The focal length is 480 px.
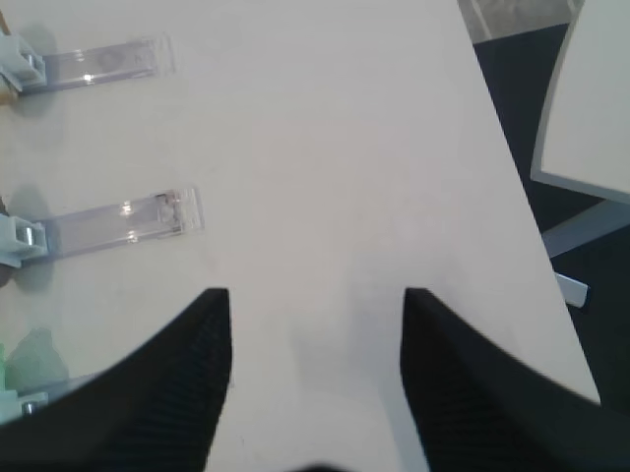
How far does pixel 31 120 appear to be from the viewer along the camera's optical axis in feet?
1.332

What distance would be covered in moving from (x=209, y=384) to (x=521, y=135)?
125.1 cm

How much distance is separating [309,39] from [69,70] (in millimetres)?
212

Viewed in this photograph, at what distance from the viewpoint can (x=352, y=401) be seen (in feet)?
1.176

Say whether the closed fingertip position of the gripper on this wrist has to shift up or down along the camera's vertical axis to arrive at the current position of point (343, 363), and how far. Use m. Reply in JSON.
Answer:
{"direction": "down", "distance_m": 0.083}

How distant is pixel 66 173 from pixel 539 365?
0.406 meters

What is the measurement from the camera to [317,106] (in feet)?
1.396

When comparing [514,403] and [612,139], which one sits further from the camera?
[612,139]

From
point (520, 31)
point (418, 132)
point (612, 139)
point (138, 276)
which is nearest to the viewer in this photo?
point (138, 276)

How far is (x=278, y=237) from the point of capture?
15.39 inches

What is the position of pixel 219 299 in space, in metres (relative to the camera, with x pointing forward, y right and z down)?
(0.109, -0.022, 0.018)

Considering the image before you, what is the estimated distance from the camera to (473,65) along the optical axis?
447 millimetres

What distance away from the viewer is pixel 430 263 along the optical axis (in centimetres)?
39.2

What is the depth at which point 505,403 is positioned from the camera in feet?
0.227

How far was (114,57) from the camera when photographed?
42.6cm

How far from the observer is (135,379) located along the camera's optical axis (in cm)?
7.7

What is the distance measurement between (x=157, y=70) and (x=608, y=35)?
479 millimetres

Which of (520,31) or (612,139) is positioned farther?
(520,31)

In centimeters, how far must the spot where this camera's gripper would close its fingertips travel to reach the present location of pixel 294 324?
25.6

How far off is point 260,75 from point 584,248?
101.4 cm

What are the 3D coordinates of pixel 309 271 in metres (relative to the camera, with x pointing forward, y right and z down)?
(0.384, -0.007, 0.041)

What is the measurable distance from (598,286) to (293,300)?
1.013 meters

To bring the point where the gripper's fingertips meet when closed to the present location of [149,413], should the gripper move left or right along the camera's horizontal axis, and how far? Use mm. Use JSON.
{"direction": "left", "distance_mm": 23}

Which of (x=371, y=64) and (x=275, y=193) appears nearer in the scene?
(x=275, y=193)

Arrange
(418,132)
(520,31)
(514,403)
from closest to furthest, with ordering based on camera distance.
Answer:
(514,403) < (418,132) < (520,31)

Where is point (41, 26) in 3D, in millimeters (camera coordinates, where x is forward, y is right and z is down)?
(431, -245, -174)

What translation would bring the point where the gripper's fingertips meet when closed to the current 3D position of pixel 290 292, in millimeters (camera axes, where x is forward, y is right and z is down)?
(257, -21, 32)
